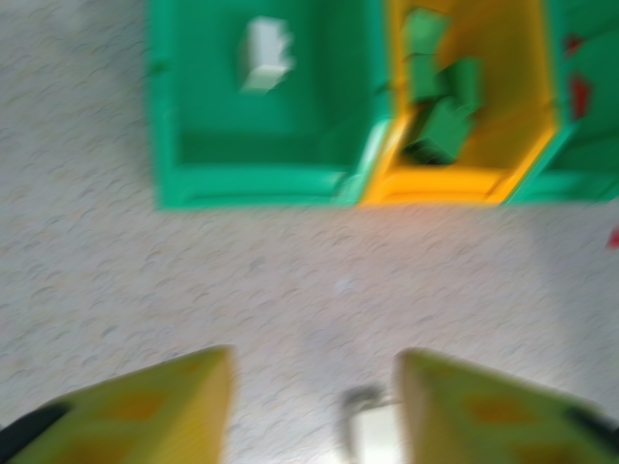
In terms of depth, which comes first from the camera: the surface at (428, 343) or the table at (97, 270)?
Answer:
the table at (97, 270)
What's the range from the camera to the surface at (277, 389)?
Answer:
25 cm
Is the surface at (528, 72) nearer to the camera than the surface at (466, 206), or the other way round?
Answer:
the surface at (528, 72)
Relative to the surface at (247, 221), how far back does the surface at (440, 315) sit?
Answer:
4 cm
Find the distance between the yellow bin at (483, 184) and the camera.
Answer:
26 cm
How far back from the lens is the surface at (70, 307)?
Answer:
21 cm
